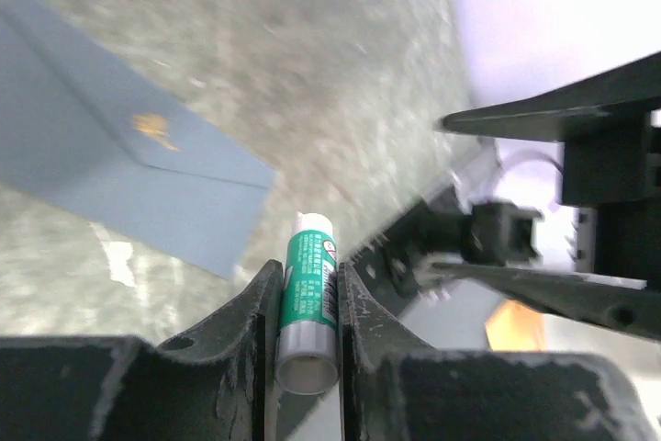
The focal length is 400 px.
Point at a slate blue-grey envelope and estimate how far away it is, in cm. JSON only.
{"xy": [62, 124], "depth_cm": 25.7}
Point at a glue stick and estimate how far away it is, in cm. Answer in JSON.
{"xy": [306, 360], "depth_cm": 11.3}
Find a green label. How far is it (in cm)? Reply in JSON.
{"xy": [310, 262], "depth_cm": 14.5}
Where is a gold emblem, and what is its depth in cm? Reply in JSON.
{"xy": [151, 124], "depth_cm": 29.7}
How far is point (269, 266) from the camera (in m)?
0.13
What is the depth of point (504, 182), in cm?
77.3
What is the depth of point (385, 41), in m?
0.50
